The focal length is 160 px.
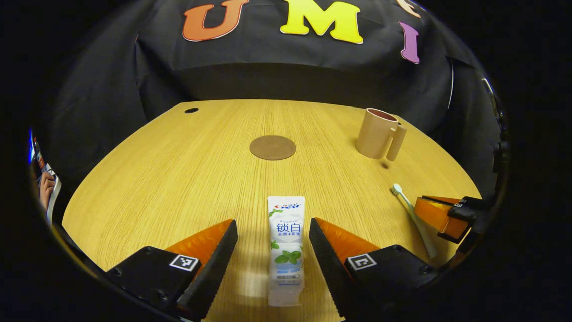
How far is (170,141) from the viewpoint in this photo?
30.9 centimetres

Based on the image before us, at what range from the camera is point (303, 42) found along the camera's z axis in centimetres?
44.3

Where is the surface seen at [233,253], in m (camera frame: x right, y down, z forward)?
(-0.057, 0.118, 0.144)

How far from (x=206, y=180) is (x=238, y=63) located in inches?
19.91

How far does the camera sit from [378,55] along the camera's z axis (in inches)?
18.25

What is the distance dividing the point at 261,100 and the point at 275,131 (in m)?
0.296

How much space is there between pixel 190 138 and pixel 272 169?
8.79 inches

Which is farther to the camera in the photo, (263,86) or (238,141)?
(263,86)

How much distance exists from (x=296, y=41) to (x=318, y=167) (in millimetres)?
538

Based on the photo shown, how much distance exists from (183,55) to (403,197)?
2.693 ft

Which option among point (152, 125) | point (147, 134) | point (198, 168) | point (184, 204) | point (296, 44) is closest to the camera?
point (184, 204)

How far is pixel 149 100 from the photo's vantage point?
1.443 ft

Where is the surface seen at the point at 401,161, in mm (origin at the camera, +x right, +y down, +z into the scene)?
(287, 3, 322)

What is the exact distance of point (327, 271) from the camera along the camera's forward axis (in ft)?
0.293

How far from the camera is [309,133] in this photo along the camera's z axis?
15.62 inches

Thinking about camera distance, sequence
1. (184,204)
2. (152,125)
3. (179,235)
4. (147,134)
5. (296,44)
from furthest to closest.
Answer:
(296,44), (152,125), (147,134), (184,204), (179,235)

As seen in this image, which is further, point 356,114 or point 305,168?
point 356,114

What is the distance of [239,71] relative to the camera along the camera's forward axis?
494mm

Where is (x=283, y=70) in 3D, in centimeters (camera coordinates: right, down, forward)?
(-0.4, -38.3, 51.3)

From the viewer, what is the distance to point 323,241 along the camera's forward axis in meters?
0.111

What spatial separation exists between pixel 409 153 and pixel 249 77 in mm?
613

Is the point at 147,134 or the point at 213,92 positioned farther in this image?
the point at 213,92

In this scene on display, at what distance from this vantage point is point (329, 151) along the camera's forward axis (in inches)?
13.14
